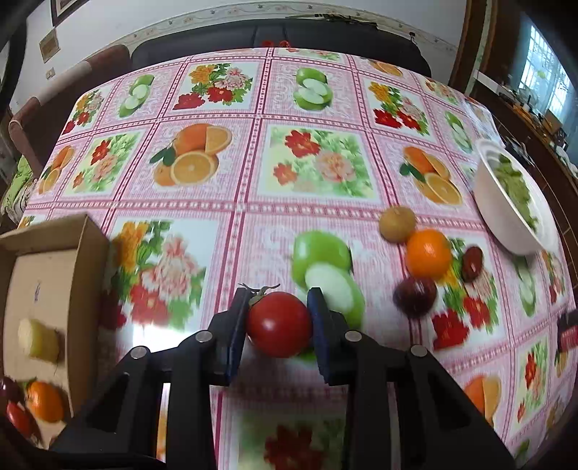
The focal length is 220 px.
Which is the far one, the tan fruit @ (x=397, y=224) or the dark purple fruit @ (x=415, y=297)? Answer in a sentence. The more distant is the tan fruit.
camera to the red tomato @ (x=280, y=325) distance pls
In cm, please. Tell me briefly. Estimated at 9.3 cm.
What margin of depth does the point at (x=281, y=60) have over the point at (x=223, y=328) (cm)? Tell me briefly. 15.4 cm behind.
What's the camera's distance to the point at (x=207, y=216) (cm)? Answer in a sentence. The depth is 15.7 cm.
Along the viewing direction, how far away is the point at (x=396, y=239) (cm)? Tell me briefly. Approximately 13.7 cm.
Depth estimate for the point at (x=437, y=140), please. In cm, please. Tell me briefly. Around 22.1 cm.
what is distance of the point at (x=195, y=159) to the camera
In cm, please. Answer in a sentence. The depth is 18.7 cm.
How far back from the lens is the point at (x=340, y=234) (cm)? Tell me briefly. Estimated at 15.1 cm.
